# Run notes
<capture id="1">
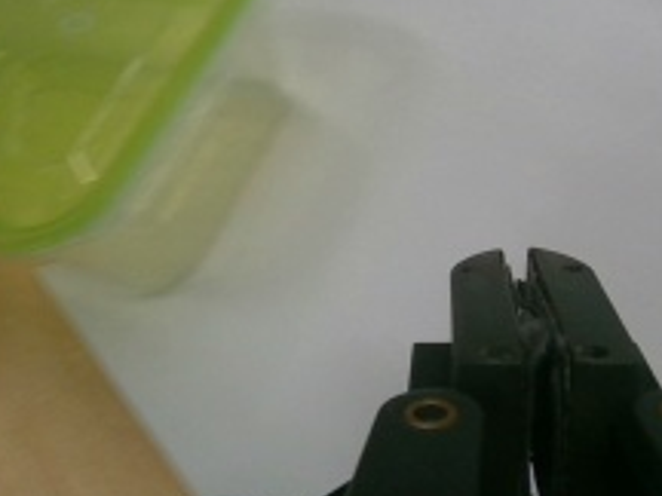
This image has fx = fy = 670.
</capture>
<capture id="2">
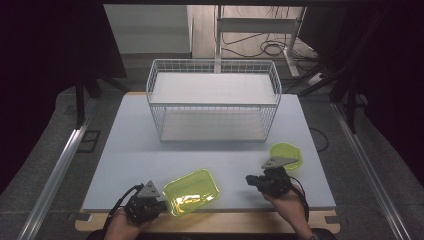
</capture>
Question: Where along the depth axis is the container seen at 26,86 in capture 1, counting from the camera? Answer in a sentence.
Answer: Along the camera's viewing axis, the container seen at 26,86 in capture 1 is 10.4 in out.

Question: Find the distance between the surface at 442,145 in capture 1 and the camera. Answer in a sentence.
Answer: From where the picture was taken, the surface at 442,145 in capture 1 is about 7.9 in away.

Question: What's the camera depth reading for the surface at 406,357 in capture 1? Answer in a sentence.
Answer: The scene depth at the surface at 406,357 in capture 1 is 6.7 in.

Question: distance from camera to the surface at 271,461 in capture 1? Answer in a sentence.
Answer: The surface at 271,461 in capture 1 lies at roughly 6.7 in from the camera.

